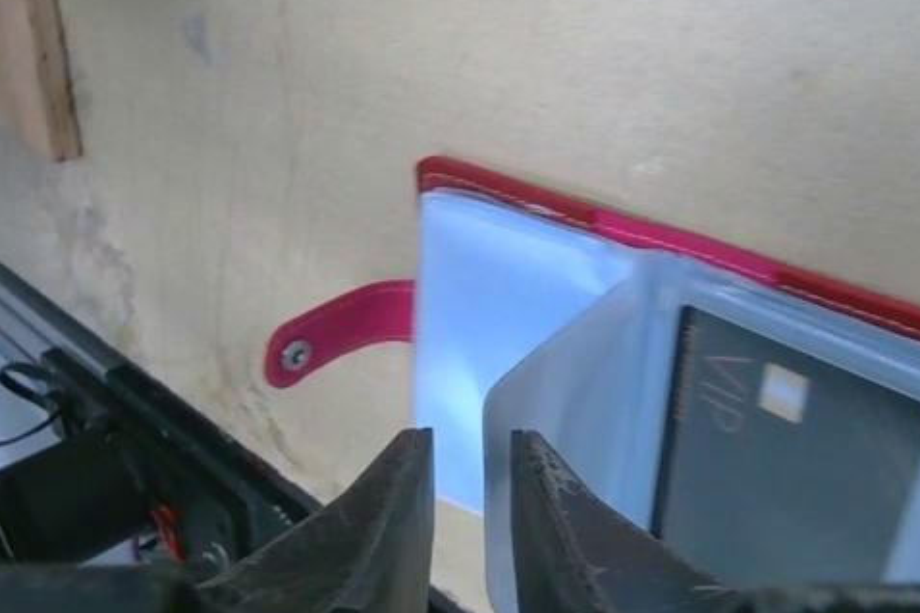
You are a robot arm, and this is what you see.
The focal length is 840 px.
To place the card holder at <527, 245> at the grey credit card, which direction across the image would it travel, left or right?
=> right
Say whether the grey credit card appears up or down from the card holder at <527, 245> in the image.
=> down
